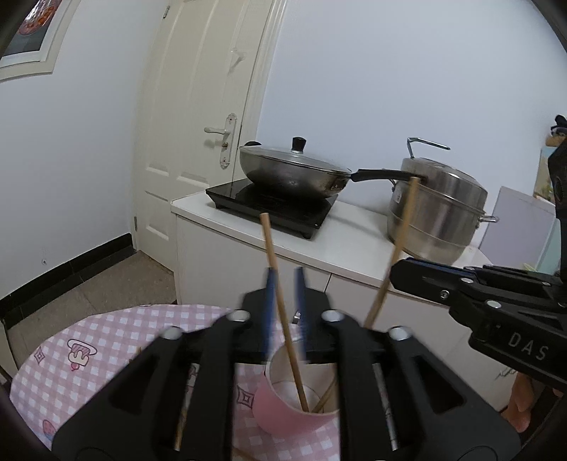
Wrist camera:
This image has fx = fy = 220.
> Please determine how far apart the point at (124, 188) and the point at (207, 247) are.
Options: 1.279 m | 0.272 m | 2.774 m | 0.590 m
1.279 m
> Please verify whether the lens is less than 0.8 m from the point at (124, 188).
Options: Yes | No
No
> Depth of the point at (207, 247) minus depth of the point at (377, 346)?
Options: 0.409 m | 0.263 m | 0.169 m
0.409 m
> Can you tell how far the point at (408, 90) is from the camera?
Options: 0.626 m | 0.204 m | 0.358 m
0.626 m
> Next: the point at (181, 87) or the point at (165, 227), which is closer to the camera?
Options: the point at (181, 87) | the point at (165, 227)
the point at (181, 87)
